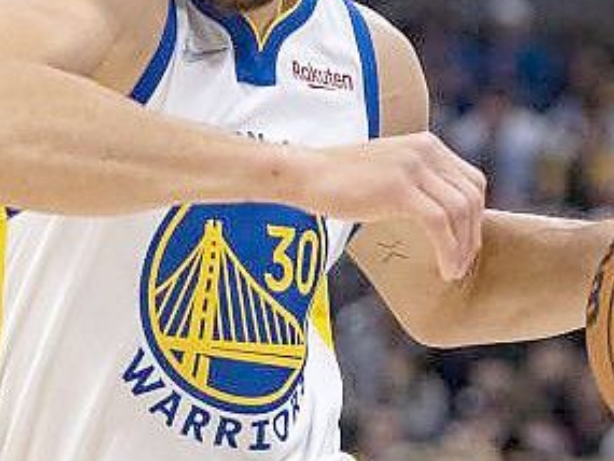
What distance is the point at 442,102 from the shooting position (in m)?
16.8

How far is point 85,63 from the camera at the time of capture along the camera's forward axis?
10.9 ft

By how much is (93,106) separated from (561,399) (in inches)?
410

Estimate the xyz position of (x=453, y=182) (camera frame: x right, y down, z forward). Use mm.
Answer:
(173, -57, 3093)

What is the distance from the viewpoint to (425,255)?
162 inches

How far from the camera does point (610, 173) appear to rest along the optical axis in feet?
50.4

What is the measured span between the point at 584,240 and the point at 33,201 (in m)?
1.13

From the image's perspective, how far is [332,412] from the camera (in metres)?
3.89

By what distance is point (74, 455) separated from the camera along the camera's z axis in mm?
3622

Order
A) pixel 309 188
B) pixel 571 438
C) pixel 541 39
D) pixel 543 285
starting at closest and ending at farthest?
1. pixel 309 188
2. pixel 543 285
3. pixel 571 438
4. pixel 541 39

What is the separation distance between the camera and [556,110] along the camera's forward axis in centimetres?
1664

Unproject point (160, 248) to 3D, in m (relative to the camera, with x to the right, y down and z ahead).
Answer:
(-0.20, 0.03, 3.60)

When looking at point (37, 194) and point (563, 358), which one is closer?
point (37, 194)

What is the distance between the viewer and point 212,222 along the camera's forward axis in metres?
3.63

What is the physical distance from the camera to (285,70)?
12.3 feet

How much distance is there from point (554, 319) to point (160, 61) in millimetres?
877

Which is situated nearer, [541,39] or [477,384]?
[477,384]

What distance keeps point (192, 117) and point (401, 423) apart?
390 inches

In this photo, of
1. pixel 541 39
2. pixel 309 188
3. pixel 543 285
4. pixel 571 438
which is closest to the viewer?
pixel 309 188

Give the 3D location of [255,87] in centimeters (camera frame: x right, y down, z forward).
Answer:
(-7, -20, 370)

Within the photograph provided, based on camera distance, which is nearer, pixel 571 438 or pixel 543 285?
pixel 543 285

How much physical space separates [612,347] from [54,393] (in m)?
0.80

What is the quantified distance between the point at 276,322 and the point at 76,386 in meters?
0.30
